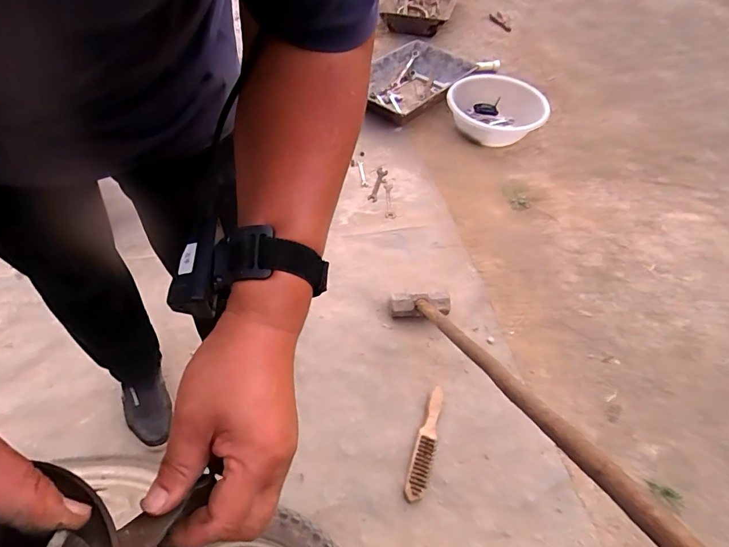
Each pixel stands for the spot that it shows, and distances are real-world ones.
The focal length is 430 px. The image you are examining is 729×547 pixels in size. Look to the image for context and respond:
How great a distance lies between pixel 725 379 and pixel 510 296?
47.2 centimetres

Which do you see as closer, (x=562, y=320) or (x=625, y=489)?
(x=625, y=489)

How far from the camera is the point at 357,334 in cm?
109.4

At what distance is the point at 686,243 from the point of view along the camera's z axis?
1.28 m

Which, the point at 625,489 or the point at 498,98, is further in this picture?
the point at 498,98

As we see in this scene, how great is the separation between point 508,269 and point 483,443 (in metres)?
0.51

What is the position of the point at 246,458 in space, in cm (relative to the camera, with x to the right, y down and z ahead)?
(-6.5, 10.2, 23.2)

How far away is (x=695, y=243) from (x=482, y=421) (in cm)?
77.1

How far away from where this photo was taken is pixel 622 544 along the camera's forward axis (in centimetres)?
86.8

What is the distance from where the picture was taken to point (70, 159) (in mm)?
396

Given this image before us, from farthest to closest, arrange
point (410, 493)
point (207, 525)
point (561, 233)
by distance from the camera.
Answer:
point (561, 233)
point (410, 493)
point (207, 525)

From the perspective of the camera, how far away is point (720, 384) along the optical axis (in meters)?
1.04

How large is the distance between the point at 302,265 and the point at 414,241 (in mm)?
1052

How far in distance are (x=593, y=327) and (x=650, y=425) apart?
0.25m

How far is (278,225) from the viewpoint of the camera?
0.905 ft

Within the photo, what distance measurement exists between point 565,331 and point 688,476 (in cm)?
36.8

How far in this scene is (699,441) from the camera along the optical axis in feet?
3.19

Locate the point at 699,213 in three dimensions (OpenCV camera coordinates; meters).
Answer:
(1.017, -0.183, 1.435)

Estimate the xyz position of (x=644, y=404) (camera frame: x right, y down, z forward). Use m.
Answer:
(0.611, 0.287, 1.019)

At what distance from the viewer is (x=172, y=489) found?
23.9 cm

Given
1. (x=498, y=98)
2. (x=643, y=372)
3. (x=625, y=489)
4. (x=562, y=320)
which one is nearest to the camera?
(x=625, y=489)

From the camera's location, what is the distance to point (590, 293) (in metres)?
1.23

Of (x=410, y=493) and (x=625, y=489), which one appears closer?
(x=625, y=489)
